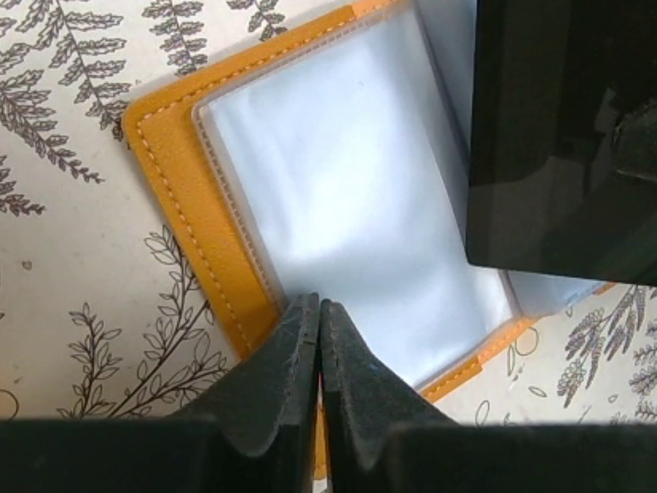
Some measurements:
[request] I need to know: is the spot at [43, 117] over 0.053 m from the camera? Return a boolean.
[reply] True
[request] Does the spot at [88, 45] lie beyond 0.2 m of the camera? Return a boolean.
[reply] False
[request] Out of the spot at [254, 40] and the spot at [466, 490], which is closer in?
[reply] spot at [466, 490]
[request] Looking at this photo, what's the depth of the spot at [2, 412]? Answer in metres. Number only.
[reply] 0.129
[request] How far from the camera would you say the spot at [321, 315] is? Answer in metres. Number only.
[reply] 0.131
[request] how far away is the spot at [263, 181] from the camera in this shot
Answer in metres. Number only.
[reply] 0.141
